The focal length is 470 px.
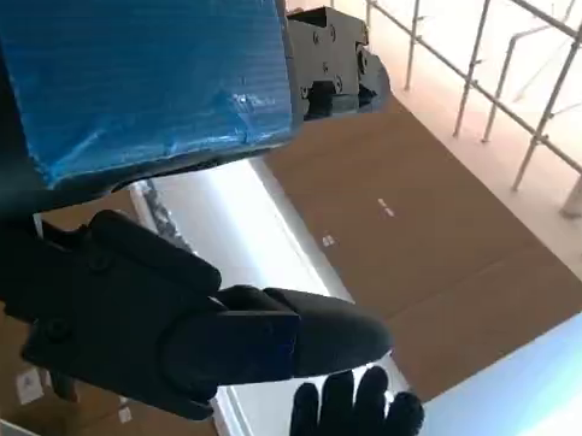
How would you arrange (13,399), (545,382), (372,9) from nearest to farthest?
(545,382), (13,399), (372,9)

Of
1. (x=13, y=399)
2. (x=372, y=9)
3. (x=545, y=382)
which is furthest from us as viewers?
(x=372, y=9)

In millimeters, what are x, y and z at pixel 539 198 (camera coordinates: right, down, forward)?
(1288, -103, 2414)

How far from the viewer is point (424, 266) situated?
1.886m

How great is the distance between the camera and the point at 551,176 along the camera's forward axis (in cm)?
247.6

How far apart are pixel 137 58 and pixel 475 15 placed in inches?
124.34

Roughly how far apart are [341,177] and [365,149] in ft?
0.676

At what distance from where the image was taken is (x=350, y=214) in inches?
82.20

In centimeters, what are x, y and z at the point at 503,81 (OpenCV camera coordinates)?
(119.0, -76.8, 263.4)

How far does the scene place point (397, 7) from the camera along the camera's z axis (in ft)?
10.570

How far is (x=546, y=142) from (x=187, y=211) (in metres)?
1.990

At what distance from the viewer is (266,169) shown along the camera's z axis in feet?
7.588

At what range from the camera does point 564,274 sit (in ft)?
5.903

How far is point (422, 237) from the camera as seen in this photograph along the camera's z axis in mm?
1967

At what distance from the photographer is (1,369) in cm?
161.5

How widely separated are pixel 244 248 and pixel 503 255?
4.158 ft

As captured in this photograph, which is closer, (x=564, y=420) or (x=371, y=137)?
(x=564, y=420)

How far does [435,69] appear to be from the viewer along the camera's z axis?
9.871 feet

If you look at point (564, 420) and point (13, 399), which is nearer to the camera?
point (564, 420)

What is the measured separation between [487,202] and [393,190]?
407mm

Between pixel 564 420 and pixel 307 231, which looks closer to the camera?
pixel 564 420

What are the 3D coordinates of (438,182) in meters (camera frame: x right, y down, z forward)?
(0.665, -0.160, 2.128)

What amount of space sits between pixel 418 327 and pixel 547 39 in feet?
5.978
